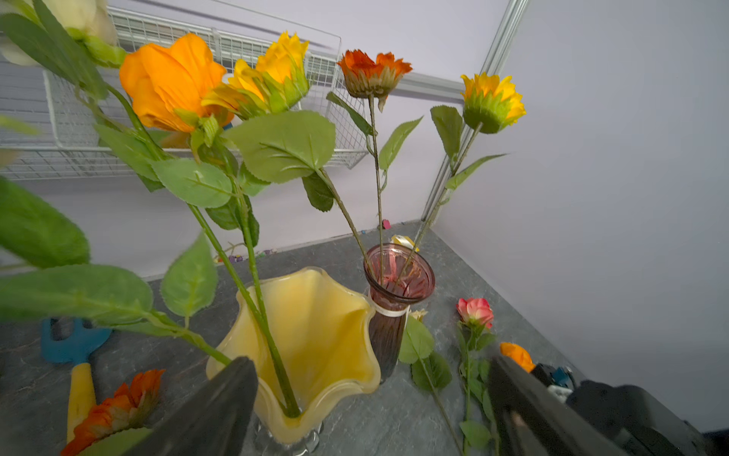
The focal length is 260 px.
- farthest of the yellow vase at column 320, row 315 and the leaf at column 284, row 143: the yellow vase
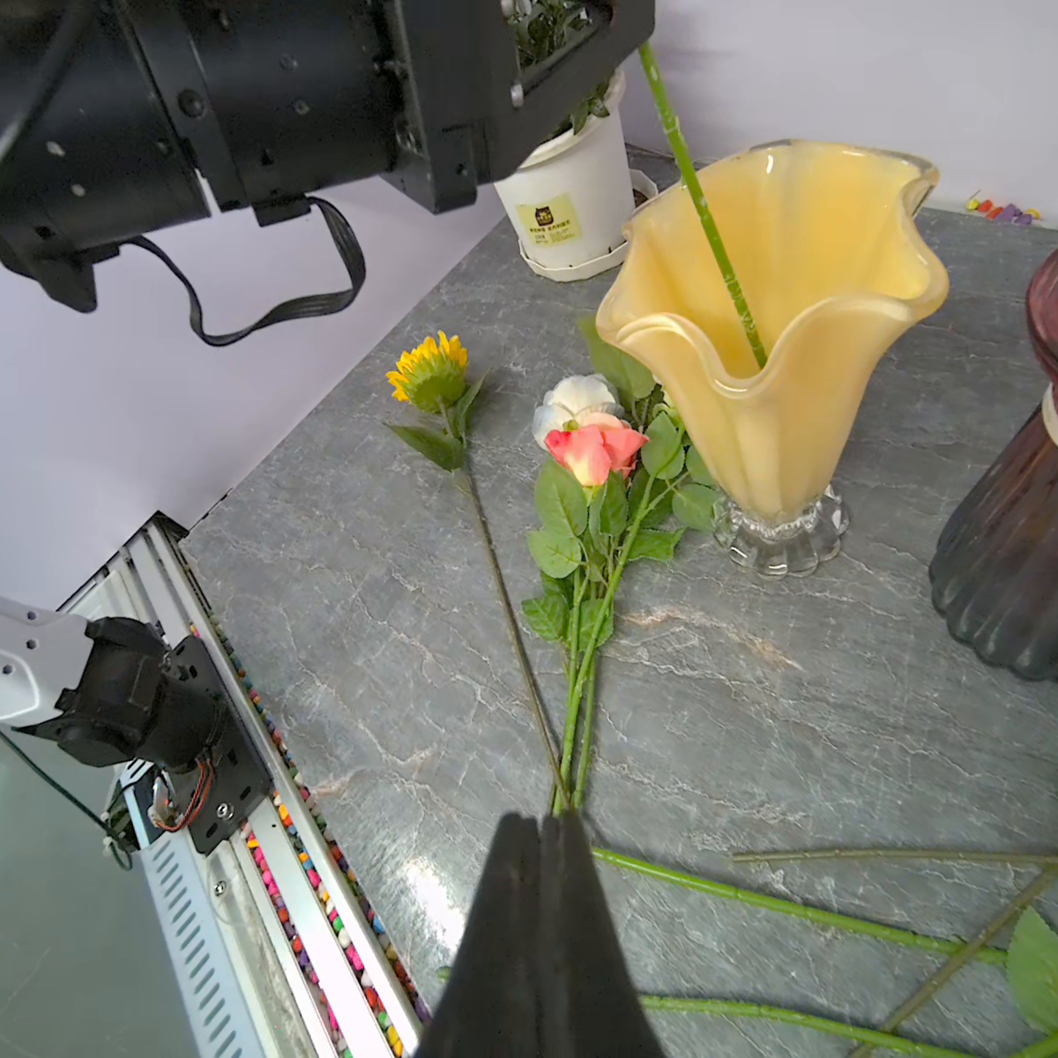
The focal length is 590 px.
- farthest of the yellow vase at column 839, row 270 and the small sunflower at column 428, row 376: the small sunflower
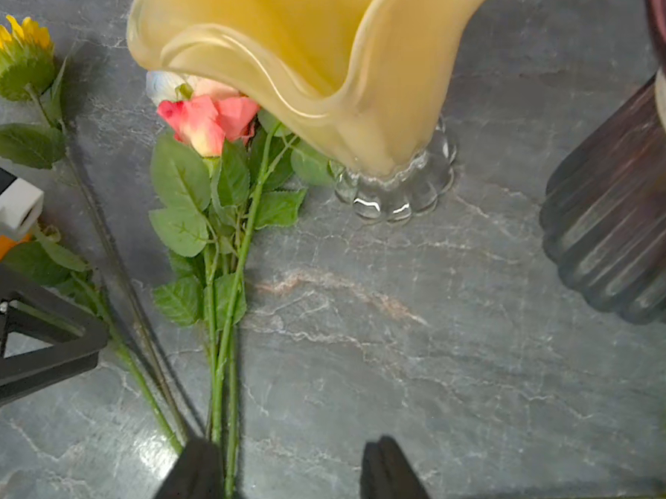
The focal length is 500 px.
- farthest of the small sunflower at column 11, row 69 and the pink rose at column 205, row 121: the small sunflower
